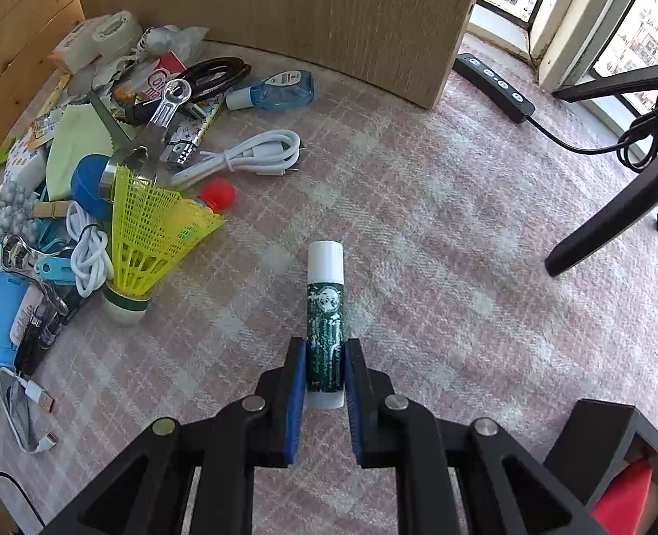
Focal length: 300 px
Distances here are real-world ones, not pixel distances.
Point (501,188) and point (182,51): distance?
approx 25.4 cm
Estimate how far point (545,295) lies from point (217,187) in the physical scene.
Roughly 18.2 cm in a straight line.
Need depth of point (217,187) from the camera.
13.8 cm.
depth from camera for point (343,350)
The camera is 11.4 cm from point (343,350).
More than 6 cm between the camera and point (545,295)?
yes
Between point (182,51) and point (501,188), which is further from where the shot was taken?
Point (182,51), by depth.
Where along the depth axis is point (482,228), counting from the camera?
Around 14.1 cm.
